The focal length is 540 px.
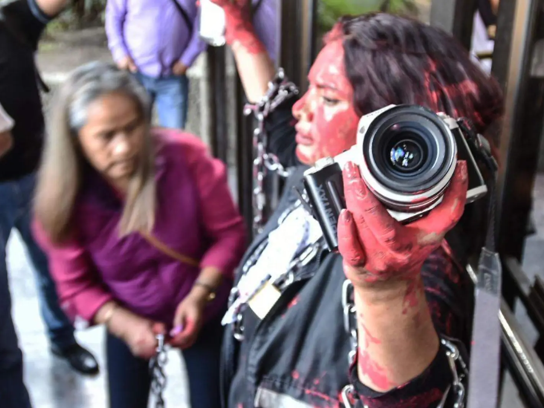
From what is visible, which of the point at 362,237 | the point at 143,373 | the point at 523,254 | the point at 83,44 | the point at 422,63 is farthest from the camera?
the point at 83,44

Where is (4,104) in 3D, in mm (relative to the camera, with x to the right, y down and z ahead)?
(-780, -290, 1595)

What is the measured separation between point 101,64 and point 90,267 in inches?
17.1

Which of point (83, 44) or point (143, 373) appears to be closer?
point (143, 373)

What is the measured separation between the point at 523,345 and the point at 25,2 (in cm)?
154

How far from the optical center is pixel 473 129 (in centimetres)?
54

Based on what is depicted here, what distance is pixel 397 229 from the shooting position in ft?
1.48

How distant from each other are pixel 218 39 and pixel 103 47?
20.8 inches

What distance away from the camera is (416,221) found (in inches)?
18.0

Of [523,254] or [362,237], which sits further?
[523,254]

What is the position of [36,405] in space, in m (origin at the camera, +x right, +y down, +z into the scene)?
(-0.72, 0.62, 1.68)

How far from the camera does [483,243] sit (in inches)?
40.7

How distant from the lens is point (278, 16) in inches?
62.4

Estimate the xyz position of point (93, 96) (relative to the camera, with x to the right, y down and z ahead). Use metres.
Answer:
(-0.35, -0.21, 1.06)

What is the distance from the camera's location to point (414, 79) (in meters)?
0.64

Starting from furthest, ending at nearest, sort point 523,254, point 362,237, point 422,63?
1. point 523,254
2. point 422,63
3. point 362,237

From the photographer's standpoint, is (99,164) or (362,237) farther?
(99,164)

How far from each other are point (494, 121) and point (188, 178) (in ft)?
2.07

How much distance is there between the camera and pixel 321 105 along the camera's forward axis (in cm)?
74

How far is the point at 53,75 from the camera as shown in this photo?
64.1 inches

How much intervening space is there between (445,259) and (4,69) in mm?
1410

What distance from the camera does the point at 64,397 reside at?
1.71 m

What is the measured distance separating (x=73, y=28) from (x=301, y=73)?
0.71 m
